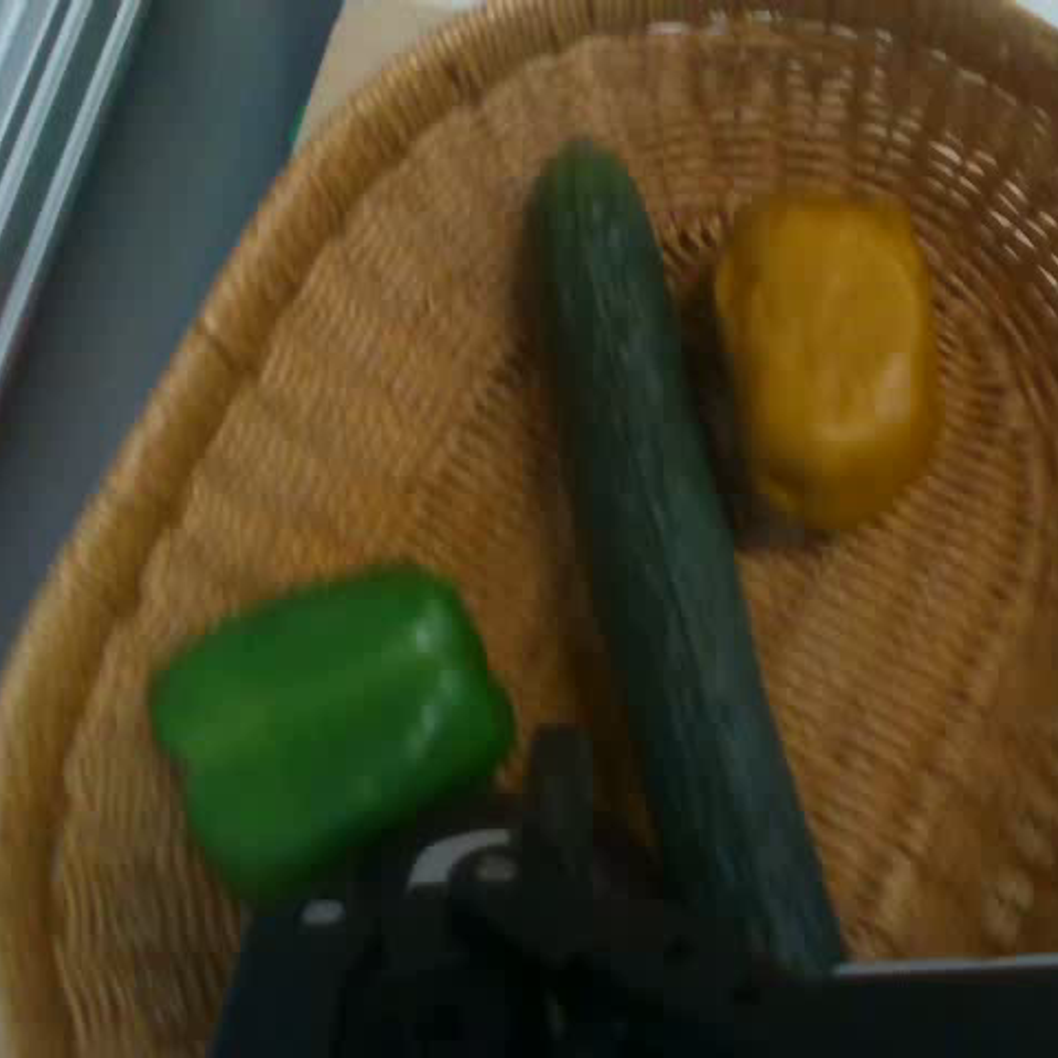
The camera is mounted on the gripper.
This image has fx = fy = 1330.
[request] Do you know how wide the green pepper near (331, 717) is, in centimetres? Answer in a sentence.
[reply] The green pepper near (331, 717) is approximately 7.6 centimetres in width.
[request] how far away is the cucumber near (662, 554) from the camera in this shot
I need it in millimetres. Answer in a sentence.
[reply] The estimated depth of the cucumber near (662, 554) from the camera is 326 millimetres.
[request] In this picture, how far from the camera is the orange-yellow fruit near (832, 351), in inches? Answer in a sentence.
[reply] The orange-yellow fruit near (832, 351) appears at a camera distance of 12.9 inches.
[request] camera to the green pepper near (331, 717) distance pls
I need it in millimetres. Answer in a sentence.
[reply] Along the camera's viewing axis, the green pepper near (331, 717) is 307 millimetres out.
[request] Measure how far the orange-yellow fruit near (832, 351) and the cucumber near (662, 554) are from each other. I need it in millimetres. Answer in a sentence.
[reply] Measured in 3D, the distance from the orange-yellow fruit near (832, 351) to the cucumber near (662, 554) is 65 millimetres.
